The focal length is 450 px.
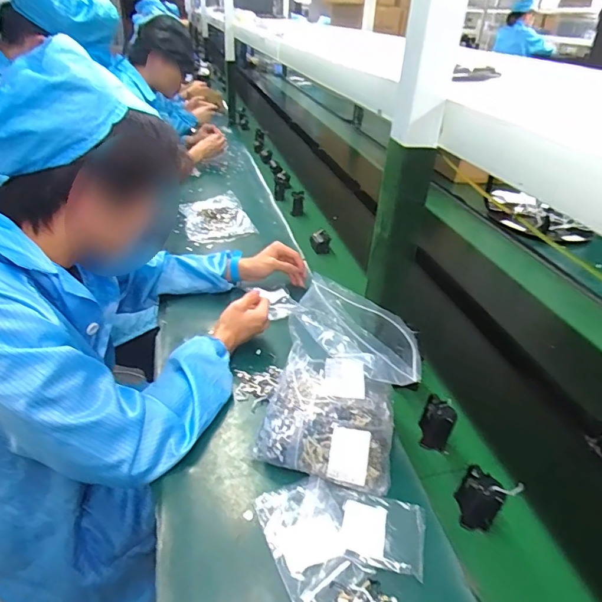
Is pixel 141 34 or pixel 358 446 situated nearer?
pixel 358 446

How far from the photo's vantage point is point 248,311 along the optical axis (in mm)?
778

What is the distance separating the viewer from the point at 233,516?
1.817ft

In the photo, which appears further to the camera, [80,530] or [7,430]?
[80,530]

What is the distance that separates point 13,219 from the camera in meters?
0.557

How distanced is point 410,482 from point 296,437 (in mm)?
173

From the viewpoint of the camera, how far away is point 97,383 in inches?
22.03

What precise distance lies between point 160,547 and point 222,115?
206.9 cm

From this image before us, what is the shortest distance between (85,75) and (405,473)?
2.151ft

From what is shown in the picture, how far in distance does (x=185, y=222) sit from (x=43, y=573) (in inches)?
33.83

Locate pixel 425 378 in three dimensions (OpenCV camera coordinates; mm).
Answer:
(218, 136, 789)

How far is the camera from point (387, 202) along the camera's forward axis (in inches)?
20.93

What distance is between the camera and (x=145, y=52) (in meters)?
1.457

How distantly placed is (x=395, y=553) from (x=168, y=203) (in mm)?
565

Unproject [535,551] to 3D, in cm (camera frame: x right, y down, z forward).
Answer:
(27.9, 29.8, 53.5)

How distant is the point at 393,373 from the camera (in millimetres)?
573

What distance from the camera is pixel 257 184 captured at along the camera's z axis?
4.857 feet

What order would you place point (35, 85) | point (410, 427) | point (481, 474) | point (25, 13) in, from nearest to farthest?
point (35, 85) < point (481, 474) < point (410, 427) < point (25, 13)

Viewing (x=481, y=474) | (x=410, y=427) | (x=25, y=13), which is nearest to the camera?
(x=481, y=474)

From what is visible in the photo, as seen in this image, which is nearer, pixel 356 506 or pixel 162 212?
pixel 356 506

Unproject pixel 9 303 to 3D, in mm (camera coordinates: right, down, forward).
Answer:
(-321, 2, 495)

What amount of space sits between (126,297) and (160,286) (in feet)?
0.238

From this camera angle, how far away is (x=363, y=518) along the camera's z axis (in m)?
0.556
